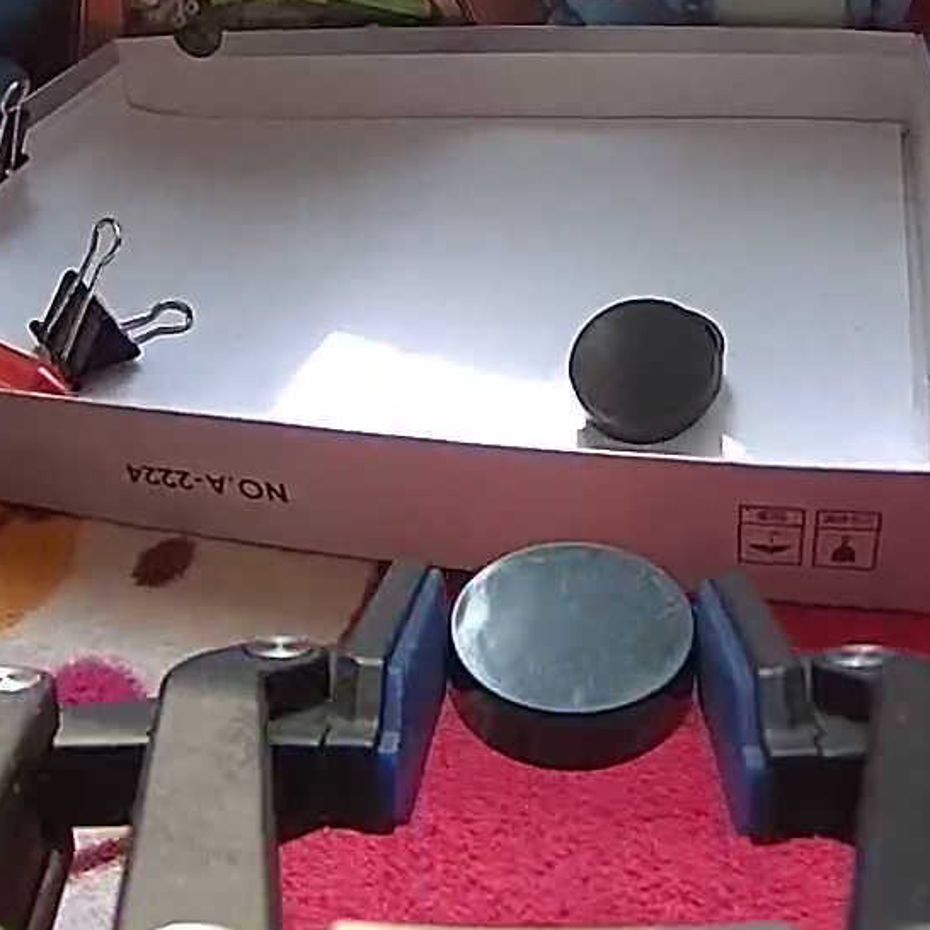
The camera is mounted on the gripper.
1. Which would survive longer if the image were gradually cropped from the right: the black round puck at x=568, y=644 or the shallow white box lid?
the shallow white box lid
2. A vertical partition drawn in the image halfway between the black round puck and the shallow white box lid splits the picture in two. Which part holds the shallow white box lid: right or left?
left
3. Suppose both were swapped for identical balls at the same spots. Which ball would appear tinier, the black round puck or the shallow white box lid?
the shallow white box lid
